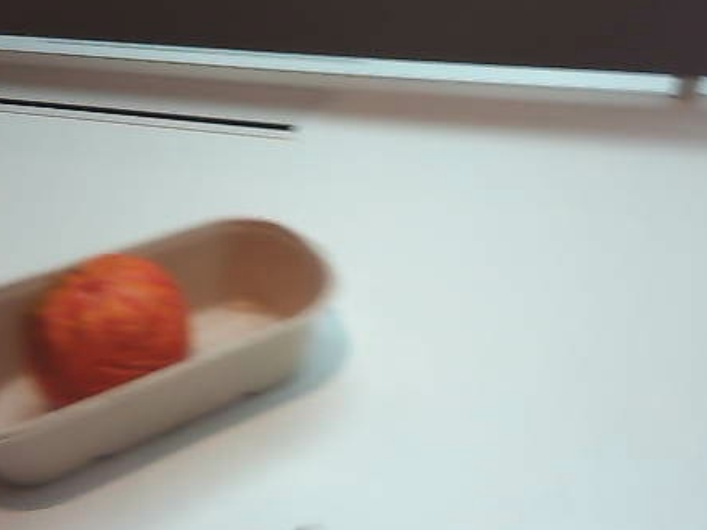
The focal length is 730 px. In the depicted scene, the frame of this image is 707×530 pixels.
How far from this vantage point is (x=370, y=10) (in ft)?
2.25

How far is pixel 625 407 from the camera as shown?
34.2 centimetres

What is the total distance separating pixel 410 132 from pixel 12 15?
1.593ft

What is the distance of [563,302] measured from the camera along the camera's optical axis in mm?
412

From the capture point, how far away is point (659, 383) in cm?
35.5

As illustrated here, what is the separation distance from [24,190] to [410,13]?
36.9 cm

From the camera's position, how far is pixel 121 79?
0.75m

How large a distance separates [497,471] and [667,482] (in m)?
0.07

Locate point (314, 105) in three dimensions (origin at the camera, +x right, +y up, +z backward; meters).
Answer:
(-0.036, 0.147, -0.676)

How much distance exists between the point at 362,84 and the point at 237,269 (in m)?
0.36

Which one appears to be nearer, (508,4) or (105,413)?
(105,413)

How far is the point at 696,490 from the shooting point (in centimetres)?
30.0

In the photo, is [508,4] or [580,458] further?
[508,4]

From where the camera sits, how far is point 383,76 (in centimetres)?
72.7

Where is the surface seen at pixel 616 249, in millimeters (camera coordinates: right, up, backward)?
(163, 9, -455)

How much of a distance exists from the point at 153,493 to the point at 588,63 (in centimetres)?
53.9

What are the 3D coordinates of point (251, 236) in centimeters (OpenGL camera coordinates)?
(-5.7, 1.6, -40.5)

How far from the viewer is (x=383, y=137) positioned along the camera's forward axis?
611 millimetres

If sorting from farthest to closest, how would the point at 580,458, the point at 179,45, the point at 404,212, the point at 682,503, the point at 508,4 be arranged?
the point at 179,45 → the point at 508,4 → the point at 404,212 → the point at 580,458 → the point at 682,503

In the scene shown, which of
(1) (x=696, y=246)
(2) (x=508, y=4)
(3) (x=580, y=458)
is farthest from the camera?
(2) (x=508, y=4)

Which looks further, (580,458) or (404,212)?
(404,212)

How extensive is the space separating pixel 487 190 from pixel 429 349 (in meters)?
0.18

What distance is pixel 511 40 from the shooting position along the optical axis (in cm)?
66.9
